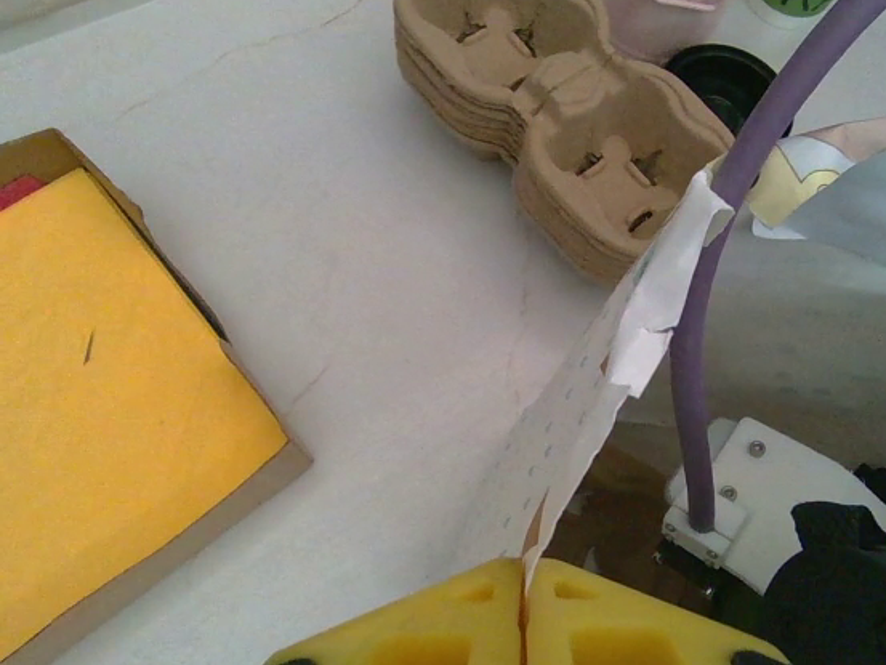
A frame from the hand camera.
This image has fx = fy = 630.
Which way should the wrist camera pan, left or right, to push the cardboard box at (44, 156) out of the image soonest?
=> right
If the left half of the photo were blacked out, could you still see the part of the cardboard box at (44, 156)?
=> no
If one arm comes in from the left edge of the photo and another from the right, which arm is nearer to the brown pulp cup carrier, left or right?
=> right
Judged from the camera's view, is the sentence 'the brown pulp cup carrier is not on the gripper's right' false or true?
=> false
